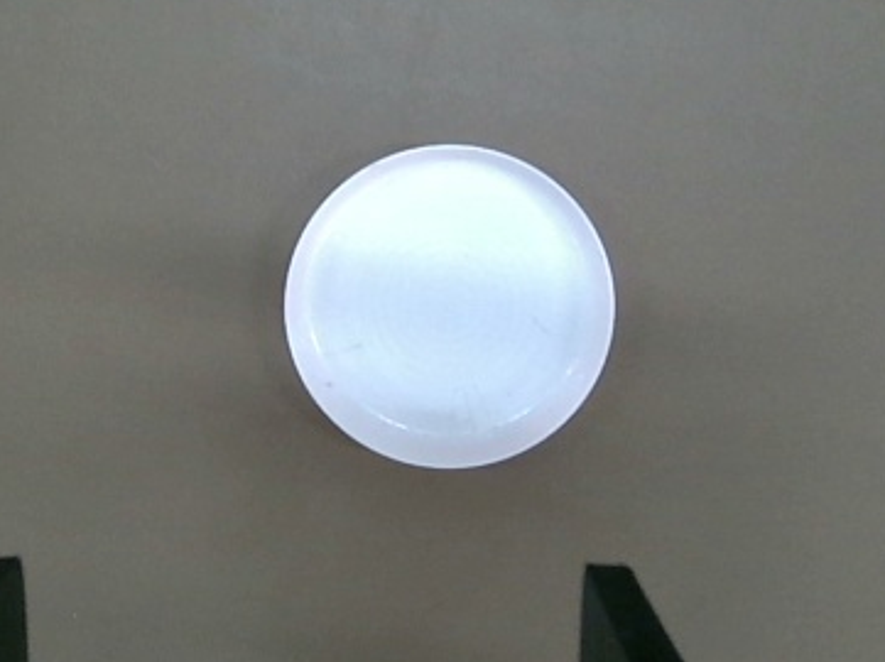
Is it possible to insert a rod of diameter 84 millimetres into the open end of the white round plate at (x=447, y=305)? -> yep
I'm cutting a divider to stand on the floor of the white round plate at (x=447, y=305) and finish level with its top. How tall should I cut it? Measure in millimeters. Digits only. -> 12
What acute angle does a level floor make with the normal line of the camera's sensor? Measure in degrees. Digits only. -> 78
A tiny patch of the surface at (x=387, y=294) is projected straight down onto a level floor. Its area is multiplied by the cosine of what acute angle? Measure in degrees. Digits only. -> 1
